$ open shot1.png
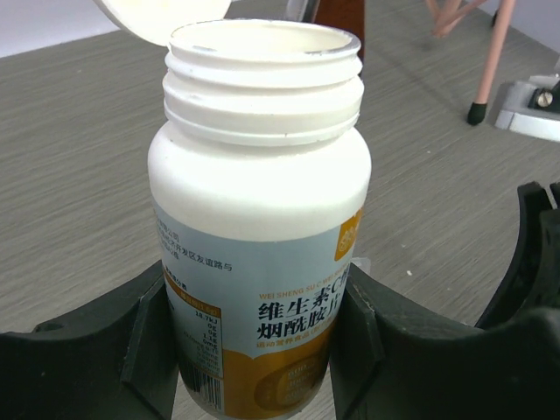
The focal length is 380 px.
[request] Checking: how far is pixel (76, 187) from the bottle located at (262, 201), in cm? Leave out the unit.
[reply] 36.7
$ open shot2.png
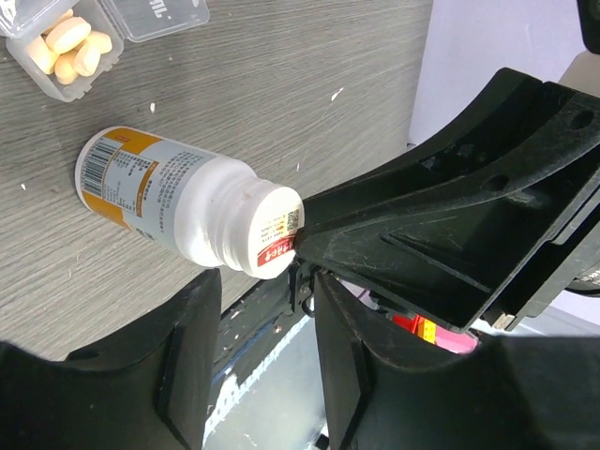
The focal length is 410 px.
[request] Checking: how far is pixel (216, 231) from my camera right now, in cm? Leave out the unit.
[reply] 15.5
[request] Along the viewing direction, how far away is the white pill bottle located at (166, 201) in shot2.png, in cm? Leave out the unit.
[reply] 16.1
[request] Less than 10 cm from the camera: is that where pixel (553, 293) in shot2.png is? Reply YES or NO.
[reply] NO
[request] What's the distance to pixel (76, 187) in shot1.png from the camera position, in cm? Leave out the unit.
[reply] 37.1
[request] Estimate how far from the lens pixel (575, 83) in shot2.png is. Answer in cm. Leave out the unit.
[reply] 18.1
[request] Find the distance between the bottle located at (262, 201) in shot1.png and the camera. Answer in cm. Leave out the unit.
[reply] 6.6
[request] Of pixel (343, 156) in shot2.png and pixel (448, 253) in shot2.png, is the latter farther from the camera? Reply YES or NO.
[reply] NO
